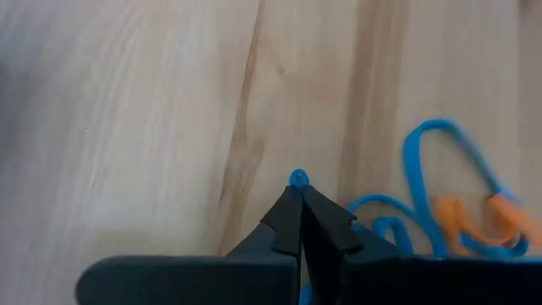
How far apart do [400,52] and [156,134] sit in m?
0.12

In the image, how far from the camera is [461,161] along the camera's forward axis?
13.1cm

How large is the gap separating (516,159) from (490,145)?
0.02m

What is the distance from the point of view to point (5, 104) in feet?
0.33

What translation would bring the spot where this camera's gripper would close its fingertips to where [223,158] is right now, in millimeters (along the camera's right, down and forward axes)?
(-30, -18, 2)

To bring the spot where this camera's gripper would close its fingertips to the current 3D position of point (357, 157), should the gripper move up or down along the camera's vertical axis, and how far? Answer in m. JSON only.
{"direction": "up", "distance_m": 0.018}

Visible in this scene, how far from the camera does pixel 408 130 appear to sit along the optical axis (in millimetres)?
129

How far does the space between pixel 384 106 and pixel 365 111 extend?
0.01 metres

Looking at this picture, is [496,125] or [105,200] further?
[496,125]

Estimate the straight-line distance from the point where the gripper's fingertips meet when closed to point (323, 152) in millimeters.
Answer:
26

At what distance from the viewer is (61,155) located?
0.10 m

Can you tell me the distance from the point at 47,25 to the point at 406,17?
0.533 feet

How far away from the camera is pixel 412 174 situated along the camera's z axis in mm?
123

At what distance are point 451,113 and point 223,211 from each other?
0.391ft

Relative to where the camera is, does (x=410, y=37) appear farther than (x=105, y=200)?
Yes

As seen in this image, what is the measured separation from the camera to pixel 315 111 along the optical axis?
12.2cm

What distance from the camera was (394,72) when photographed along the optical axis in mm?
133

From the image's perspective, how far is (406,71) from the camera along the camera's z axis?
0.439 ft

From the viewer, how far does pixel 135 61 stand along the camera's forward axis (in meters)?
0.11

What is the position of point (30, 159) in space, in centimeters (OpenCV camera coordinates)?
(-8.9, 0.2, 9.9)

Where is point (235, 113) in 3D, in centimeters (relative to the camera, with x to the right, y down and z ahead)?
(-1.6, -1.8, 11.6)

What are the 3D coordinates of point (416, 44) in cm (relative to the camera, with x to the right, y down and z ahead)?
(7.2, -5.6, 13.8)

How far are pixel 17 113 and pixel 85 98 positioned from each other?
0.02 m

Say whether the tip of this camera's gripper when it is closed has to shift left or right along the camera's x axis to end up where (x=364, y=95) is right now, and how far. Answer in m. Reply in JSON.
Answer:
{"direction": "right", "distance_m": 0.032}

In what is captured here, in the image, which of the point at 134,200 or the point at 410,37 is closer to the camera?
the point at 134,200
